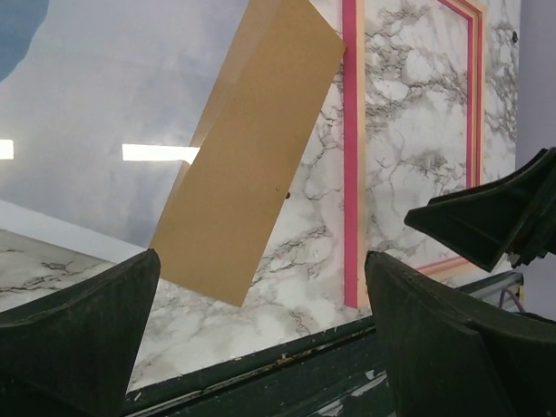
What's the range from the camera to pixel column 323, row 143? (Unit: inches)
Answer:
about 15.1 inches
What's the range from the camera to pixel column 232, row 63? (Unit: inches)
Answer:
about 12.1 inches
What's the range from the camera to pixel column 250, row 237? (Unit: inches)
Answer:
about 12.8 inches
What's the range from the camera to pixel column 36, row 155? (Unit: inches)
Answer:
about 8.8 inches
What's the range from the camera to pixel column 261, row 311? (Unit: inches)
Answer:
about 13.4 inches
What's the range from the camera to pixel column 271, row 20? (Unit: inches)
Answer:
about 13.1 inches
